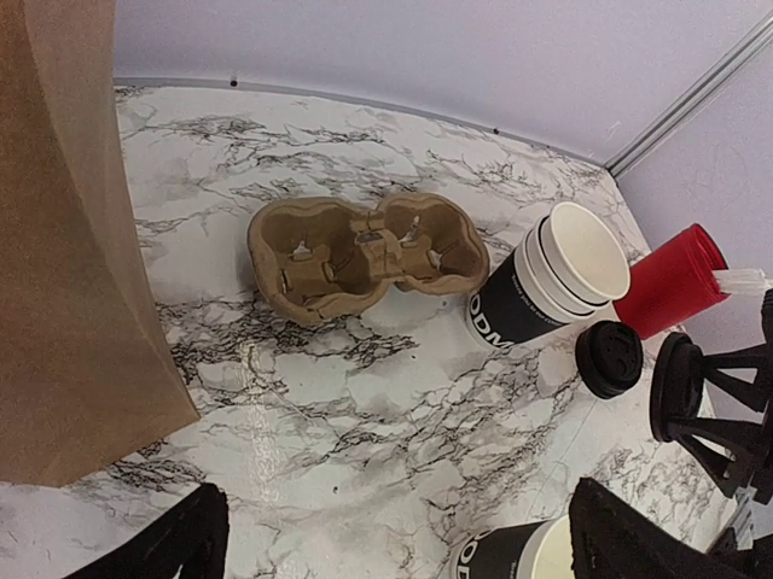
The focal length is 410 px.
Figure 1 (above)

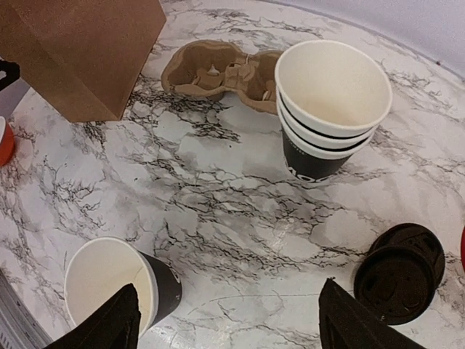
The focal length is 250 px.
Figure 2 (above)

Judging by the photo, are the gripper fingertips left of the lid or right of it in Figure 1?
Left.

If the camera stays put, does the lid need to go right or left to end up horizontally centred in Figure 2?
Left.

